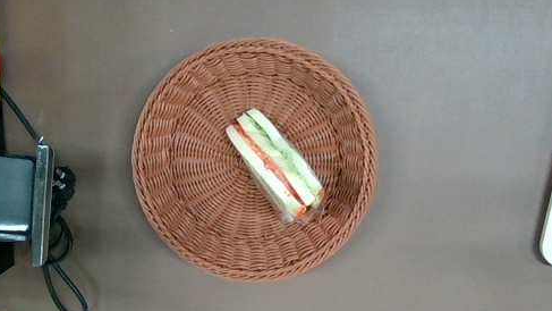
object width the round reddish-brown wicker basket located at 175,173 (mm):
291
the sandwich located at 274,166 camera range (mm):
479
the round reddish-brown wicker basket located at 175,173 distance from viewpoint (mm):
575
range the sandwich located at 274,166 to the round reddish-brown wicker basket located at 175,173 (mm):
157
